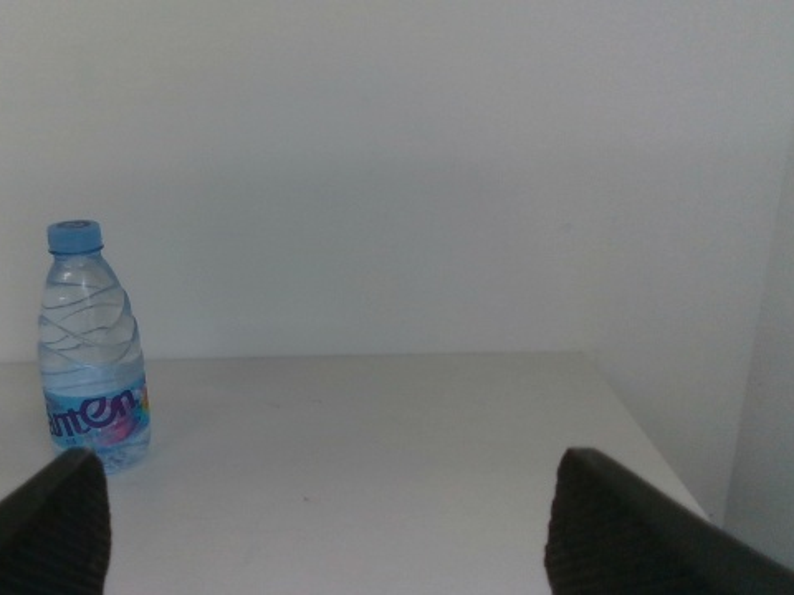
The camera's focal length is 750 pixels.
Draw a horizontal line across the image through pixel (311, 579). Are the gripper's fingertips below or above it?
above

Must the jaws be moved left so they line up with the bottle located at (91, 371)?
yes

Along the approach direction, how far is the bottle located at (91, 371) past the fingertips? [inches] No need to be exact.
~13 in

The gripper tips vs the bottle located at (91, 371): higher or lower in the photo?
lower

